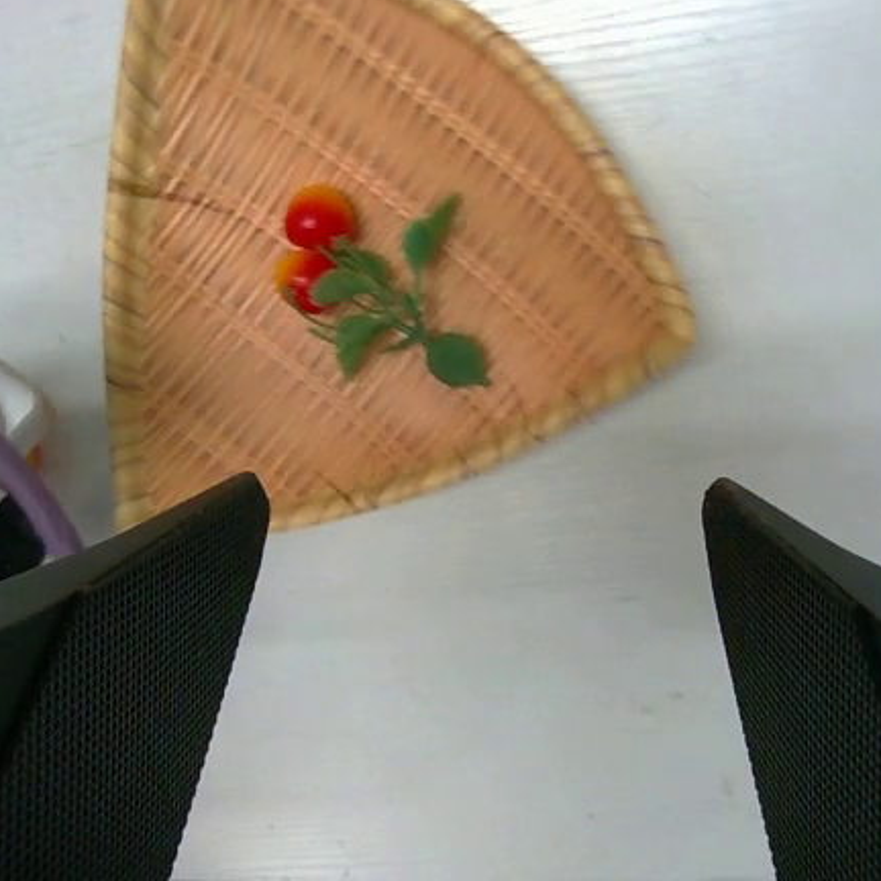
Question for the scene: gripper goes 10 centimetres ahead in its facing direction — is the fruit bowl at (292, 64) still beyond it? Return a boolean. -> True
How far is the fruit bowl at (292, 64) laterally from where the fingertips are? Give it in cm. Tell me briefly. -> Probably 7.7 centimetres left.
